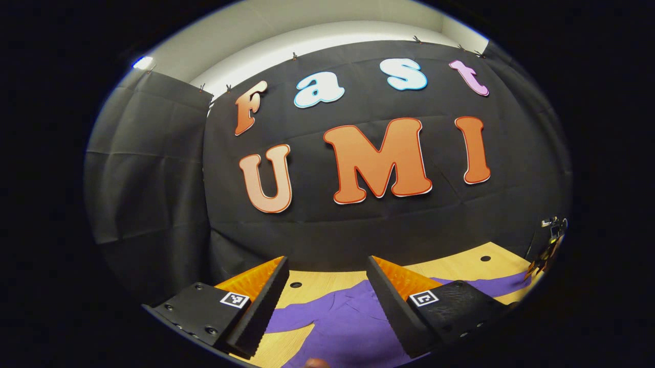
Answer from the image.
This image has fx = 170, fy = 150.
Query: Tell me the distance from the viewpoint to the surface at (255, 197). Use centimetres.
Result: 80.8
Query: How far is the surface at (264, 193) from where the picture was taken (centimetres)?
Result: 78.8
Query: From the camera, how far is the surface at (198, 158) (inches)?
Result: 35.5
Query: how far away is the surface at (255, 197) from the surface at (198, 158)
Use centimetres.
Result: 63.4
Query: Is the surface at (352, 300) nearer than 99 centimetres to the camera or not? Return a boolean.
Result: True
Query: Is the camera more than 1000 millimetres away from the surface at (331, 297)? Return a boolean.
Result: False
